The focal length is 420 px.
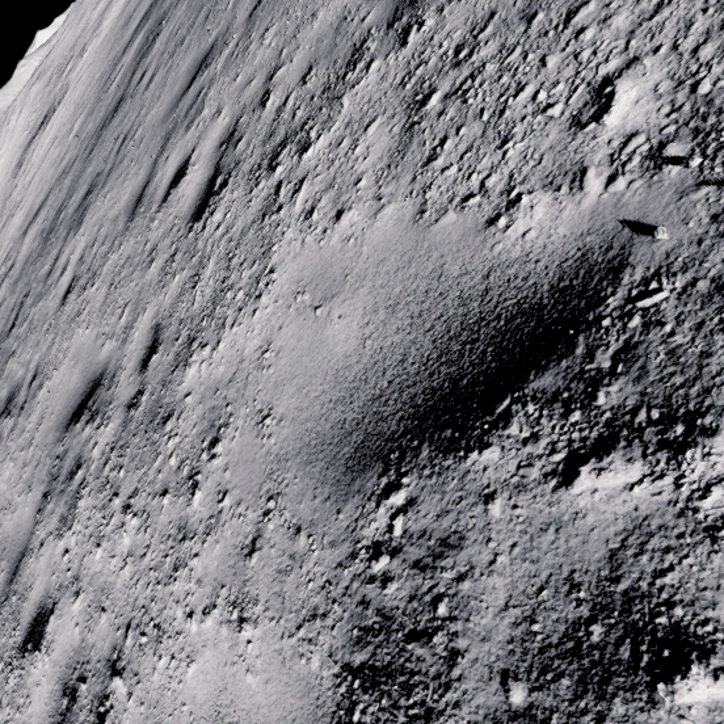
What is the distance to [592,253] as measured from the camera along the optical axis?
124 cm

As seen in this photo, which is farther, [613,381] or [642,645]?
[613,381]

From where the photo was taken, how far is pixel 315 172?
2.44 m

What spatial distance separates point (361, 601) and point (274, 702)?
0.54m

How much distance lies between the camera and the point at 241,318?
8.12ft

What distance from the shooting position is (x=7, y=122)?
27029 mm

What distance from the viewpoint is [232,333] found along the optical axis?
2489 mm

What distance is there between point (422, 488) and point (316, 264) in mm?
1278

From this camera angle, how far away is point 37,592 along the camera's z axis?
3.32m

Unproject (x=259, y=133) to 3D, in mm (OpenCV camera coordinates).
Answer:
(-775, -1704, 3191)

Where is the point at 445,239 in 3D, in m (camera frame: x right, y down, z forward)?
(0.31, -0.46, 1.63)

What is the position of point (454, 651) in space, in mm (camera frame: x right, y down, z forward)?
(250, 789, 1118)

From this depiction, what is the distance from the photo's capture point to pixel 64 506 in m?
3.49

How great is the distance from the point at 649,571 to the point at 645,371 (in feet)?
1.50

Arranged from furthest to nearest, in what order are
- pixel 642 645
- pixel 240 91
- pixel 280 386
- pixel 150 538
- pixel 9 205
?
pixel 9 205
pixel 240 91
pixel 150 538
pixel 280 386
pixel 642 645

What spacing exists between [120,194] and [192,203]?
3.08m

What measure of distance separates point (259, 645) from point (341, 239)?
1.79 metres

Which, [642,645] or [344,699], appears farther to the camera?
[344,699]

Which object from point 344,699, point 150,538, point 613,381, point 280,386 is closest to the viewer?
point 613,381

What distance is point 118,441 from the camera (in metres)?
3.15

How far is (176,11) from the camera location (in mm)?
8070

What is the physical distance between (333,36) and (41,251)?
9.75 meters
